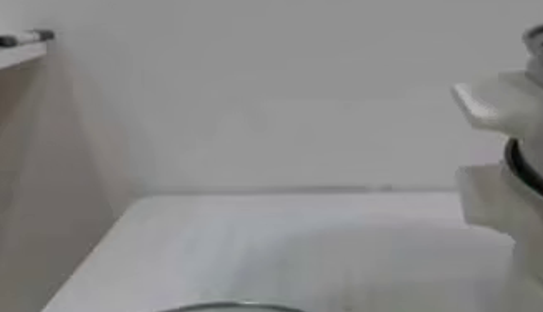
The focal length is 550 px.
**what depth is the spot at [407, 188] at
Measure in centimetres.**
Its depth is about 69.5 cm.

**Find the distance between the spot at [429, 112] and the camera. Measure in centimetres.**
It's 66.3 cm away.

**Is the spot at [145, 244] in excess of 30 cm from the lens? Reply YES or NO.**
YES

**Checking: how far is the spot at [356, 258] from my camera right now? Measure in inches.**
Estimated at 21.2 in.

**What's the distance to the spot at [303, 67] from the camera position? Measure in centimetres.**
Roughly 66.3 cm.

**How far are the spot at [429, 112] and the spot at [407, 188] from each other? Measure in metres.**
Just about 0.098 m.

